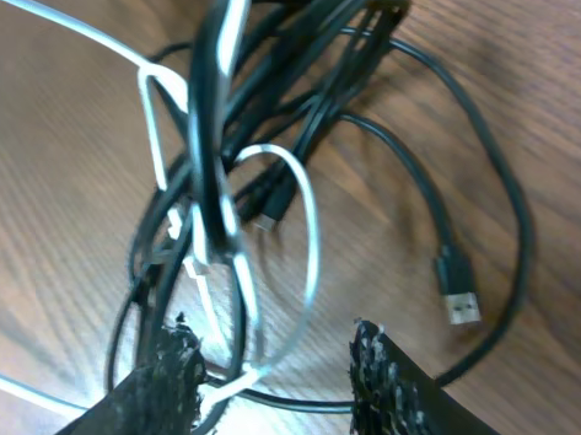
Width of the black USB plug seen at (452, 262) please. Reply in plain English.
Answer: Just about 16 millimetres.
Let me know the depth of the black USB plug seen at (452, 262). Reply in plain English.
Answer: It's roughly 182 millimetres from the lens.
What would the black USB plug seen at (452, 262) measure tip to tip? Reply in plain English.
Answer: Around 34 millimetres long.
